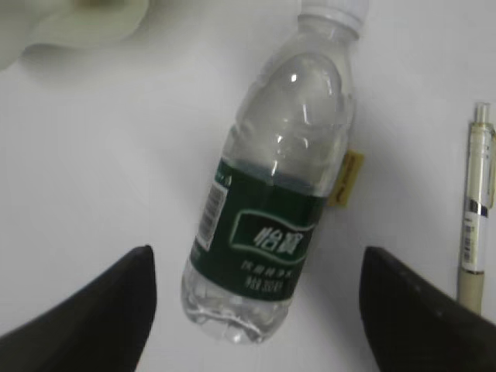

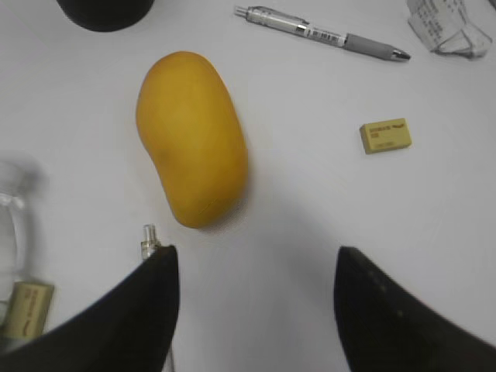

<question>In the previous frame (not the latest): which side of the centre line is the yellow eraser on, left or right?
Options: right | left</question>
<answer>right</answer>
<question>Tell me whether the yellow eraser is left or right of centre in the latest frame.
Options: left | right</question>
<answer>right</answer>
